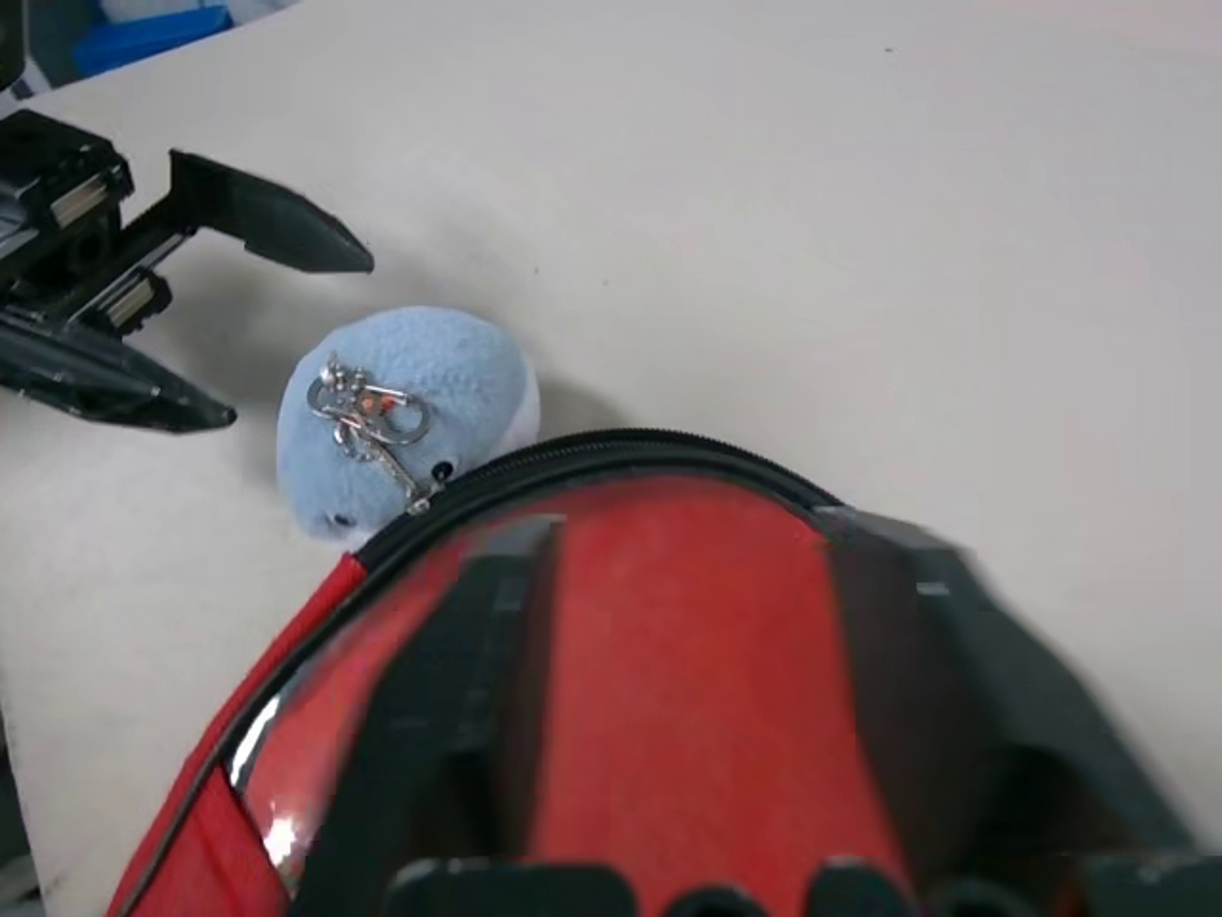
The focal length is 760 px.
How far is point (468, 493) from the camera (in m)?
0.176
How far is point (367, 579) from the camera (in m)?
0.167
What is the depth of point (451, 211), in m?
0.344
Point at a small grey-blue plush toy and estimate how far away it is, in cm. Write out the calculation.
Pixel: (409, 396)
Edges: (277, 472), (521, 350)
Apparent span = √((521 - 277)² + (472 - 350)²) = 273 px
Actual span ≈ 7.3 cm
Depth = focal length · actual span / apparent span = 760 · 7.3 / 273 = 20.3 cm
